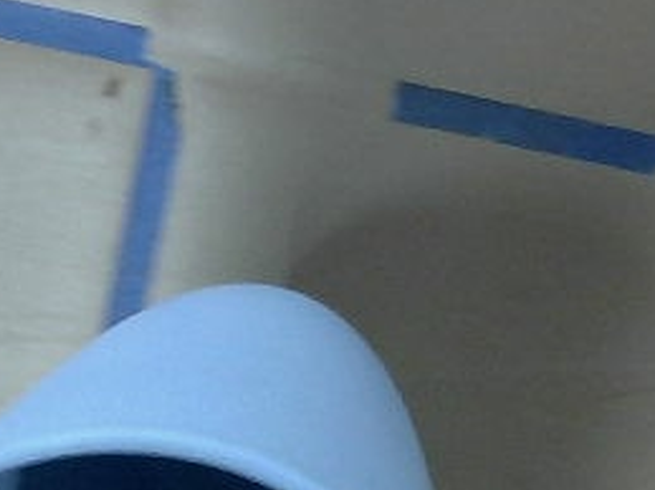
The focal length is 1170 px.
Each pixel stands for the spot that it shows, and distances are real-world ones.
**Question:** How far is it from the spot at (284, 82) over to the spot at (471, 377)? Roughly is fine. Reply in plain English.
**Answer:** About 0.09 m.

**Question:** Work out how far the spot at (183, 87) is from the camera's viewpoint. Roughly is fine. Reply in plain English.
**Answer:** That's 0.30 m.

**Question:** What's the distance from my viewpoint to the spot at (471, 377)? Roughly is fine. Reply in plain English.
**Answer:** That's 0.30 m.

